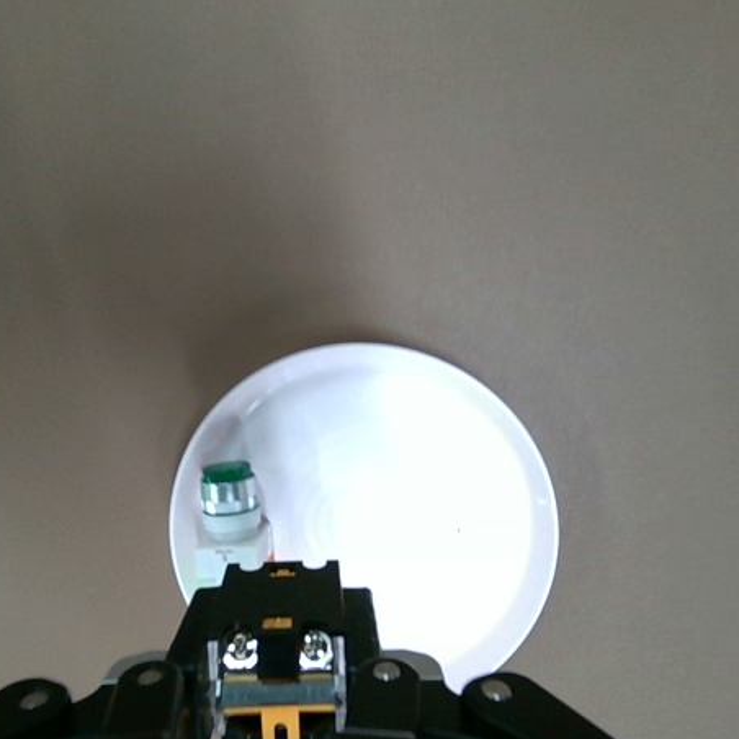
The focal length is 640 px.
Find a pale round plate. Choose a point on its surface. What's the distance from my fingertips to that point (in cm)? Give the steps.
Where the fingertips would meet: at (282, 622), depth ~ 16.4 cm
Pale round plate: at (398, 471), depth ~ 31.0 cm
Ahead = object depth - fingertip depth = 31.0 - 16.4 = 14.6 cm
Right of the fingertips ~ 4.7 cm
Down from the fingertips ~ -2.1 cm
Distance = sqrt(ahead**2 + right**2 + down**2) = sqrt(14.6**2 + 4.7**2 + (-2.1)**2) = 15.5 cm
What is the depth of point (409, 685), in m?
0.112
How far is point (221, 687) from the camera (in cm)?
13.3
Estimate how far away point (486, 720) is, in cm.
10.1
